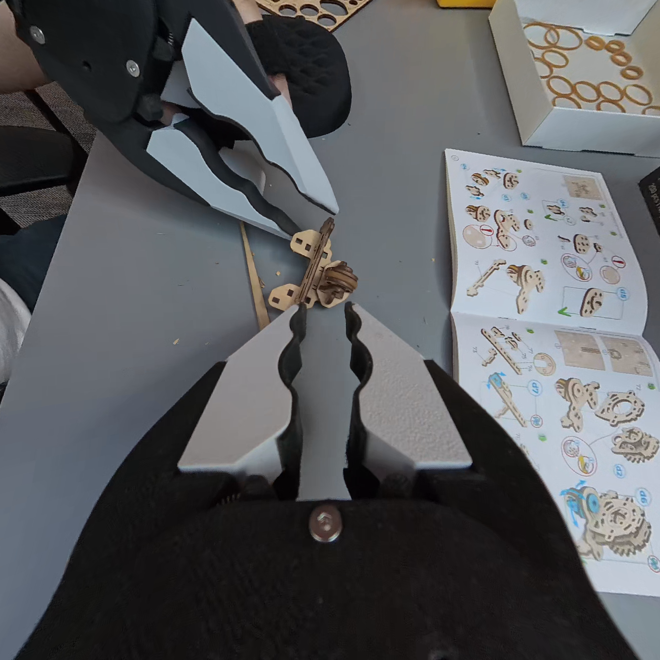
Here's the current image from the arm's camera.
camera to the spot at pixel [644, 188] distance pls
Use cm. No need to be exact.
24 cm or so.
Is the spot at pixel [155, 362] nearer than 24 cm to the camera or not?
Yes.
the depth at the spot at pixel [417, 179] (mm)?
Close to 227 mm.
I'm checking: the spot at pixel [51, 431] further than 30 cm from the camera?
No.
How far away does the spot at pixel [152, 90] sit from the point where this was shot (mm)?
Looks like 140 mm.
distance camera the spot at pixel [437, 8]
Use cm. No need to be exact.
30 cm from the camera.
